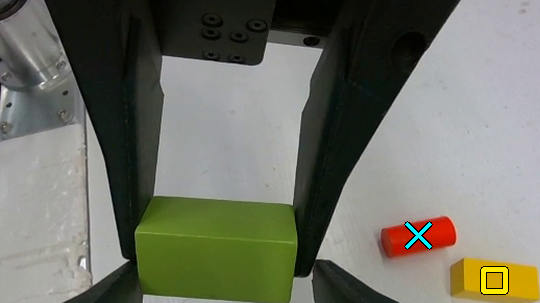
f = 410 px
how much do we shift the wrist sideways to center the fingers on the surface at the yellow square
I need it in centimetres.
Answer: right: 18.9 centimetres
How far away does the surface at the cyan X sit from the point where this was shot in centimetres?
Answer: roughly 31.5 centimetres
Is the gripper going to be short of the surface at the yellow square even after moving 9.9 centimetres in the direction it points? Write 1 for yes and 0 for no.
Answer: 0
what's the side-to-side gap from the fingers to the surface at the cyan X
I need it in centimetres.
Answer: right: 14.3 centimetres
